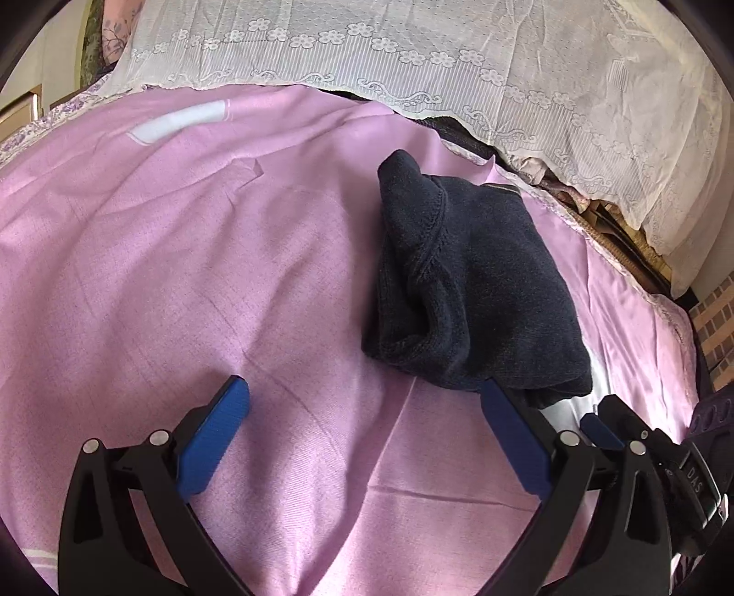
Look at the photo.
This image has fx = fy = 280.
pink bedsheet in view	YES.
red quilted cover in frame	NO.
